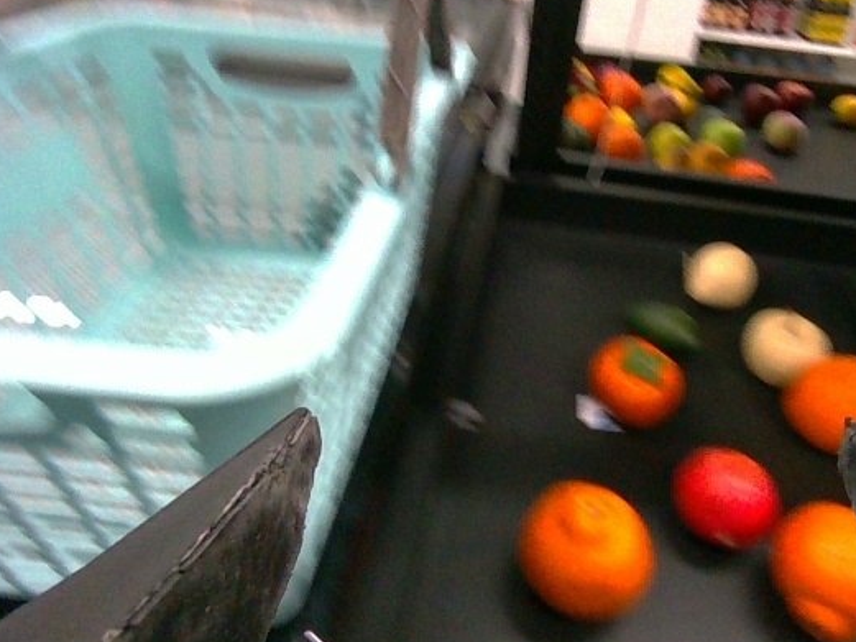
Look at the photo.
Q: The basket handle seen at x=419, y=12 sits on which side of the fingers, left or right?
A: left
Q: How big a vertical shift, in the tool frame, aims the gripper at the basket handle seen at x=419, y=12?
A: 3.7 centimeters up
Q: How far in front of the end effector tip, along its axis, is the basket handle seen at x=419, y=12?
A: 20.8 centimeters
